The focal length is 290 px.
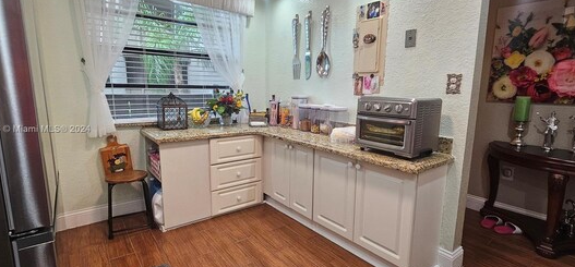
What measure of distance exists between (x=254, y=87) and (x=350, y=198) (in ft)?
6.37

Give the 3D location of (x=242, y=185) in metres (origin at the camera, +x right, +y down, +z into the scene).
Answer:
(-0.43, 0.51, 2.83)

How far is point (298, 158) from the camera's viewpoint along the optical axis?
8.07 feet

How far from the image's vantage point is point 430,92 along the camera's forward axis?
1.93 meters

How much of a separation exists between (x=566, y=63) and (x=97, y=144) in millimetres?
4023

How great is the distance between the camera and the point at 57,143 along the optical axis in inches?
94.7

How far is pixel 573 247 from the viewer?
2.06 m

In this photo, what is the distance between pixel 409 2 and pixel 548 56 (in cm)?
144

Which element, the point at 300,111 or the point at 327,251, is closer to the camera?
the point at 327,251

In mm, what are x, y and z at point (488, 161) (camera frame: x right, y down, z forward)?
(1944, 274, 2680)

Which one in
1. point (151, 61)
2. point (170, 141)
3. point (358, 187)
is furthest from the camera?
point (151, 61)

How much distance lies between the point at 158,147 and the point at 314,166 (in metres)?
1.33

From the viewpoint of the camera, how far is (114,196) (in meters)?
2.73

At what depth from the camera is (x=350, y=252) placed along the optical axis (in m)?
2.16

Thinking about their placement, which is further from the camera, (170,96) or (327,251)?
(170,96)

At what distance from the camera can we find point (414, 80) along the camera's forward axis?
6.63 feet

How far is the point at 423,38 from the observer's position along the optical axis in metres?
1.92

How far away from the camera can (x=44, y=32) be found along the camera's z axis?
2.24 metres

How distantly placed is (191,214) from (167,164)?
1.70 feet

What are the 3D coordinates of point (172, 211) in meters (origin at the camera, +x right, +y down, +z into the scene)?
(-0.96, 0.66, 2.47)

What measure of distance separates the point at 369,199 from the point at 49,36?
2.68 metres

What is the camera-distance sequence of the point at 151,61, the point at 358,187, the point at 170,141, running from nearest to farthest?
the point at 358,187, the point at 170,141, the point at 151,61

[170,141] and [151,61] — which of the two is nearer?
[170,141]
